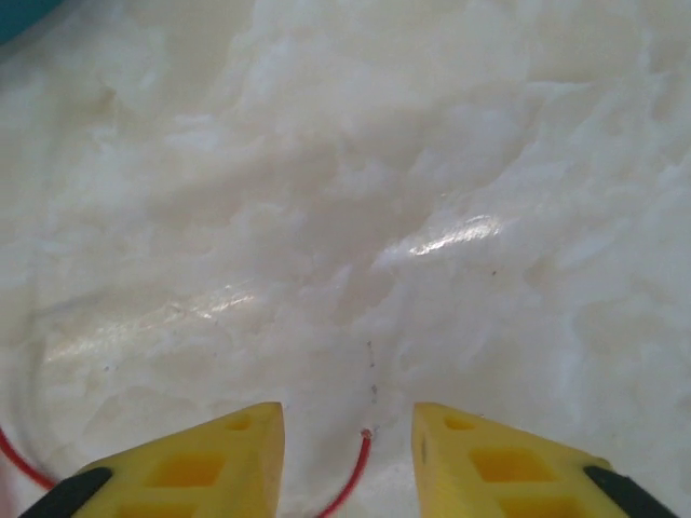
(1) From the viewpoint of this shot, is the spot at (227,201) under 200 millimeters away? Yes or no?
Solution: yes
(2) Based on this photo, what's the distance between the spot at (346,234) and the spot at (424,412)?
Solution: 80 millimeters
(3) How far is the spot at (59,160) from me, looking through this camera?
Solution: 150 millimeters
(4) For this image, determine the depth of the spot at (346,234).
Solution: 153 millimeters
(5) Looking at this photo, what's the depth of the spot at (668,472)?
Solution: 158 millimeters
